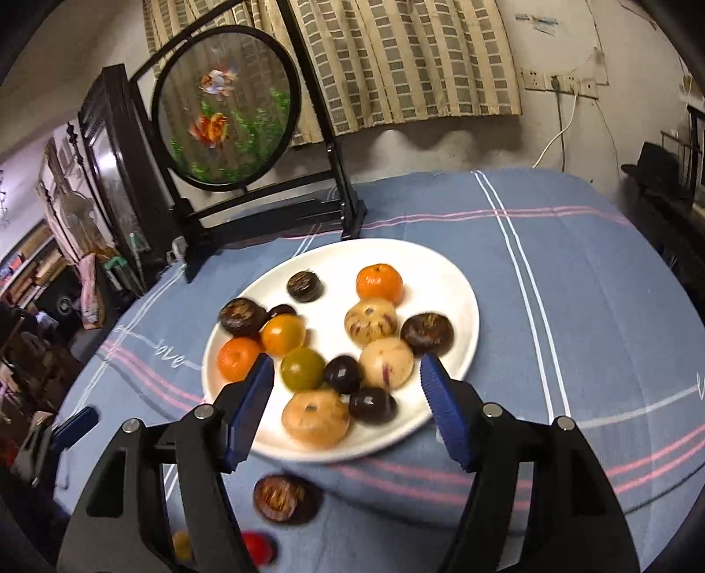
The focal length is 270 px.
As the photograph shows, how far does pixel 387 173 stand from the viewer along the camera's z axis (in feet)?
3.186

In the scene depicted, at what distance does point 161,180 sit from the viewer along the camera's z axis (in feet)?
4.105

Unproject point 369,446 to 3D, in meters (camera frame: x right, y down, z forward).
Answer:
(0.011, 0.089, 0.134)

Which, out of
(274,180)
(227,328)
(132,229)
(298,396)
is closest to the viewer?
(298,396)

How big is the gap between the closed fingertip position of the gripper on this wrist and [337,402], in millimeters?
51

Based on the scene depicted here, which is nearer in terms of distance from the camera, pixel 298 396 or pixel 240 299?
pixel 298 396

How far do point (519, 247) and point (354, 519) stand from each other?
0.982 ft

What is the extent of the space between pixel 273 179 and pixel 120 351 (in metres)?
0.975

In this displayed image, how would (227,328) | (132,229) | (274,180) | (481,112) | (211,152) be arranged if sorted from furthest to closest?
1. (132,229)
2. (274,180)
3. (481,112)
4. (211,152)
5. (227,328)

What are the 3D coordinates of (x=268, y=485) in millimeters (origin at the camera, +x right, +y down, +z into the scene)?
(-53, 130, 137)

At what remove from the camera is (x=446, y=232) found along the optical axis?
1.072 ft

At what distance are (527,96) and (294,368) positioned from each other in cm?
107.0

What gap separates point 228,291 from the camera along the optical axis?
381 mm

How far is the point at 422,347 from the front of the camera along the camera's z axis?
19.3cm

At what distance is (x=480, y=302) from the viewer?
0.746ft

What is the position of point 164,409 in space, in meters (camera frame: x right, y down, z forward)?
(-0.207, 0.136, 0.228)

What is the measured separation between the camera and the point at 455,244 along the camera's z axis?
0.991 feet

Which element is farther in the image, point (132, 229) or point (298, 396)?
point (132, 229)

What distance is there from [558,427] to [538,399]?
114 millimetres

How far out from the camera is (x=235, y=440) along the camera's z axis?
0.065 m

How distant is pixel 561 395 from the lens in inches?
5.31

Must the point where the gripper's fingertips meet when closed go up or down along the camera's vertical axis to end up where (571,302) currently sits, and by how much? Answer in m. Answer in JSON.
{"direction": "up", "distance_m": 0.024}

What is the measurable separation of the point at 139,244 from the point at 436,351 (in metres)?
1.792

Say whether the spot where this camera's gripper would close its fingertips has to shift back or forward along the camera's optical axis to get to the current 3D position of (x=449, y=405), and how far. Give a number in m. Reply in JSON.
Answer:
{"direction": "back", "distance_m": 0.049}

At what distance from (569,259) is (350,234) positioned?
0.932 ft

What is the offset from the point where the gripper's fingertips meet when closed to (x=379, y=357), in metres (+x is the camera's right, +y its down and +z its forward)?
(0.019, 0.011, 0.053)

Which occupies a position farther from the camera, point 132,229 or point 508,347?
point 132,229
